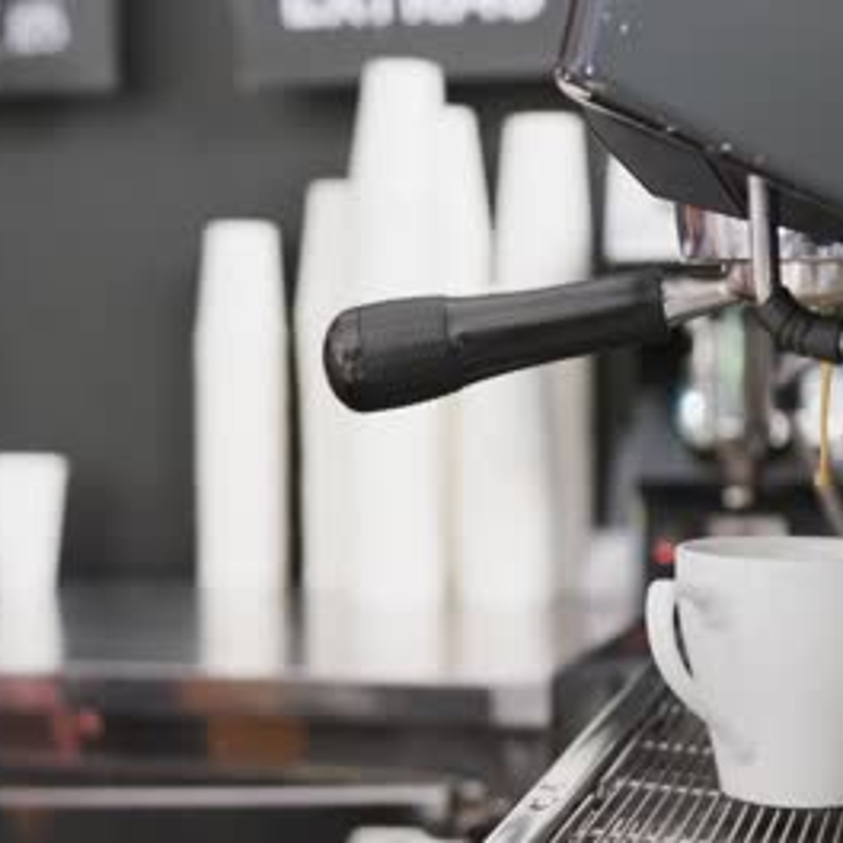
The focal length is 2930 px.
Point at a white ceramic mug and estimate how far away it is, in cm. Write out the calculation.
Pixel: (787, 659)
Edges: (764, 538), (812, 806)
Size in pixels = √((812 - 764)² + (806 - 538)²) = 272 px
Physical size ≈ 9.6 cm
Distance = focal length · physical size / size in pixels = 2930 · 9.6 / 272 = 103.4 cm
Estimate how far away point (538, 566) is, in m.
1.885
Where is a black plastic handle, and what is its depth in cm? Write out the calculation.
Pixel: (483, 336)
Edges: (324, 365), (662, 304)
Size in pixels = √((662 - 324)² + (365 - 304)²) = 343 px
Physical size ≈ 11.6 cm
Distance = focal length · physical size / size in pixels = 2930 · 11.6 / 343 = 99.1 cm
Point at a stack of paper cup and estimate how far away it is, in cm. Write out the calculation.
Pixel: (381, 276)
Edges: (394, 59), (400, 601)
Size in pixels = √((400 - 394)² + (601 - 59)²) = 542 px
Physical size ≈ 34.5 cm
Distance = focal length · physical size / size in pixels = 2930 · 34.5 / 542 = 186.5 cm
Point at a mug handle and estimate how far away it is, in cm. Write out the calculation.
Pixel: (668, 646)
Edges: (653, 582), (694, 713)
Size in pixels = √((694 - 653)² + (713 - 582)²) = 137 px
Physical size ≈ 5.0 cm
Distance = focal length · physical size / size in pixels = 2930 · 5.0 / 137 = 106.9 cm
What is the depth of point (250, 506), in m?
2.005
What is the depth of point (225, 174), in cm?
216.3
